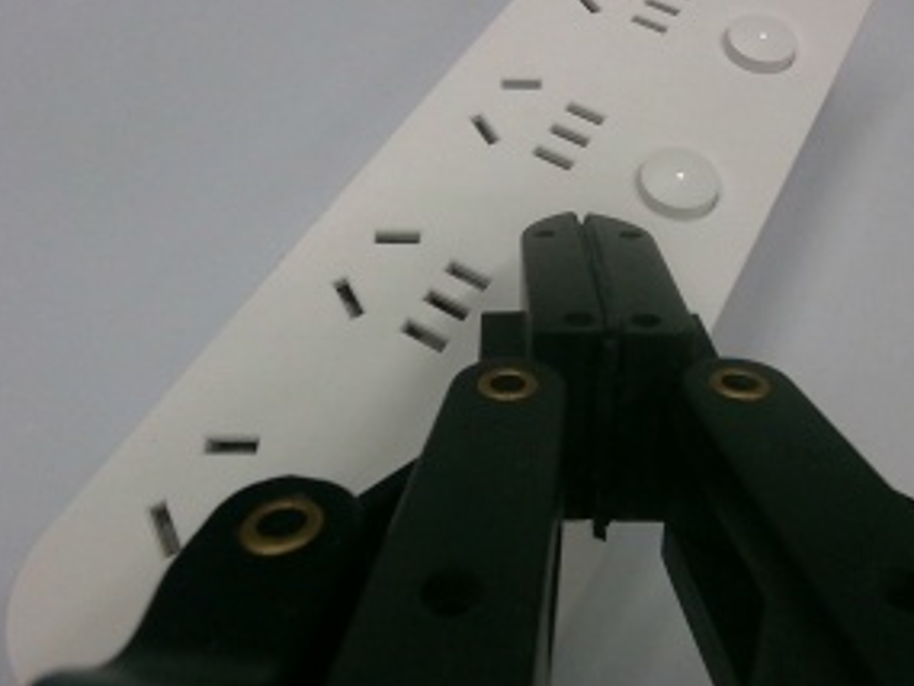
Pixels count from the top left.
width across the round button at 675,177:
0.015m
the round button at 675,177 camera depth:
0.127m
